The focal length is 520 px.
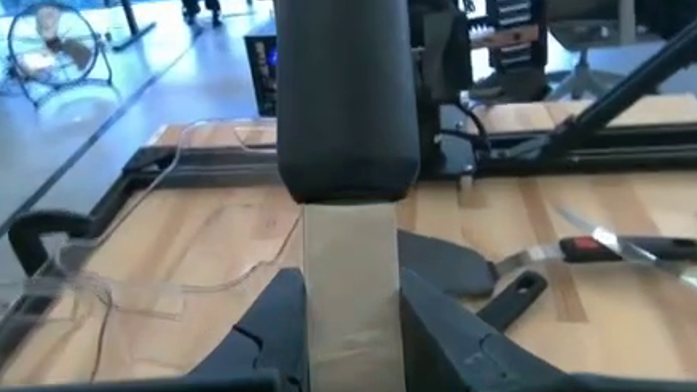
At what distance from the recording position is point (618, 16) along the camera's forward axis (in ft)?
6.740

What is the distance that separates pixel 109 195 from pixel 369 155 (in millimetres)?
606

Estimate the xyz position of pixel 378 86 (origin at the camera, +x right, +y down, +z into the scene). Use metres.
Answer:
(0.005, -0.019, 0.090)

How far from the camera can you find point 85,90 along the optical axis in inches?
134.91

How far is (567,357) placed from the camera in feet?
1.280

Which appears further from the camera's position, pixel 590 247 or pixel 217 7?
pixel 217 7

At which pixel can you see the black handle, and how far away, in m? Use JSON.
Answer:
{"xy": [342, 56], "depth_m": 0.090}

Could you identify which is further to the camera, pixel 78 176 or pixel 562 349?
pixel 78 176

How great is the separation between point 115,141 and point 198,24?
201.5 centimetres

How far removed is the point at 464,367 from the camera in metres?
0.066

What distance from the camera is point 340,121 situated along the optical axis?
8.8 cm

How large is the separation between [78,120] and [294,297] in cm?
339.7

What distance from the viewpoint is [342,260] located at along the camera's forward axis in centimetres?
9.1

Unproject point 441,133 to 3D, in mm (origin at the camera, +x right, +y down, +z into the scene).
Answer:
(101, -69, 583)

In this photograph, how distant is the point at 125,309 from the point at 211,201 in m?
0.181

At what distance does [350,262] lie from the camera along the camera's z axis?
0.298 ft

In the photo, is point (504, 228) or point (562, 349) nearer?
point (562, 349)

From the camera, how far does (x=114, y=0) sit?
13.955 feet
